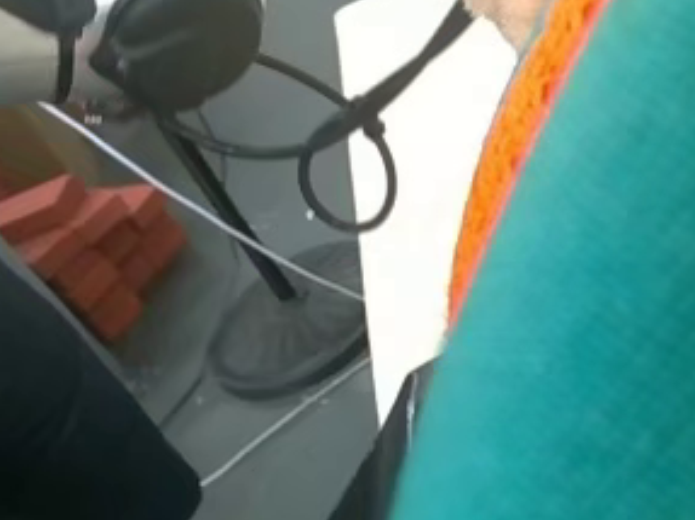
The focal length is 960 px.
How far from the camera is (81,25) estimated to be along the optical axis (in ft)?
1.155

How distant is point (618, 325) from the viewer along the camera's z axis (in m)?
0.054

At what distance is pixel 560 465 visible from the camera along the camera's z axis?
0.052 meters

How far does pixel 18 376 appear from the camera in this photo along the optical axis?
2.654 feet

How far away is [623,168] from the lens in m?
0.056

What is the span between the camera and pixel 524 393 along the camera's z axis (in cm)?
5.4

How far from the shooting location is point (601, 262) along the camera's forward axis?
5.6 centimetres

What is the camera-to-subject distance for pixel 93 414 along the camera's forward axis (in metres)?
0.858

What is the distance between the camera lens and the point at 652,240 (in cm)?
5.5
